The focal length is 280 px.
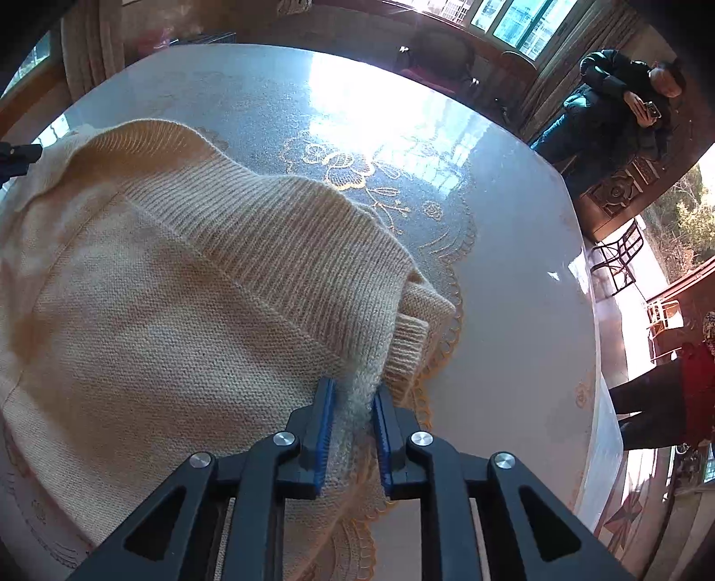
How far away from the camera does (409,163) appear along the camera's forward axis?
280mm

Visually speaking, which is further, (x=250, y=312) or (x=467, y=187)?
(x=467, y=187)

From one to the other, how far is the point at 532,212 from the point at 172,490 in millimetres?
453

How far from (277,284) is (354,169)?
178 mm

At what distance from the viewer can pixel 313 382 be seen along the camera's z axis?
4.81 inches

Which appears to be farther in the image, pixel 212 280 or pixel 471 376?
pixel 471 376

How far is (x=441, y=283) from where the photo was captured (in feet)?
0.732

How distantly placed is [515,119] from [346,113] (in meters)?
1.946

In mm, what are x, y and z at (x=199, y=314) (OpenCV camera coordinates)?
(-78, 2, 124)

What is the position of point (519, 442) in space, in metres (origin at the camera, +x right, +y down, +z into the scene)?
(0.152, 0.119, 0.193)

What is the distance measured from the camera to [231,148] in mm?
227

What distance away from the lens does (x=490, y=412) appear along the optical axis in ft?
0.655

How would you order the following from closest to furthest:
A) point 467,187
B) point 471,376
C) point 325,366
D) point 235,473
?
point 235,473
point 325,366
point 471,376
point 467,187

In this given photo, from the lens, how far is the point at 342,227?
5.80 inches

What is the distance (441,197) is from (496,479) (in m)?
0.277

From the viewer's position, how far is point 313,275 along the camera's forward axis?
0.137 m

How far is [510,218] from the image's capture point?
0.960ft

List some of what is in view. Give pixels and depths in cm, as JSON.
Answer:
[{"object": "sweater", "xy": [178, 291], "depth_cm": 12.5}, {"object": "ribbed cuff", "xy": [409, 344], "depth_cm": 13.2}]
